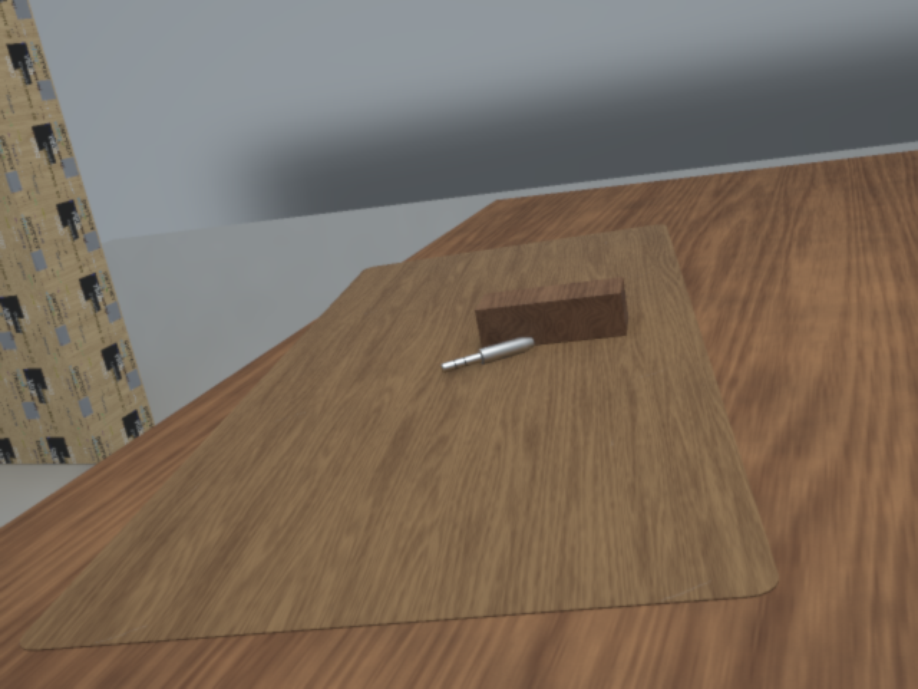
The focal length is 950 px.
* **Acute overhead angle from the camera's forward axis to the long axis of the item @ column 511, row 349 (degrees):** 73°
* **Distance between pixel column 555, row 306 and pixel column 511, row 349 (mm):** 45 mm
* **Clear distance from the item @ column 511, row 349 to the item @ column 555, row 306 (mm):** 5 mm
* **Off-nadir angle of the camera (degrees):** 73°
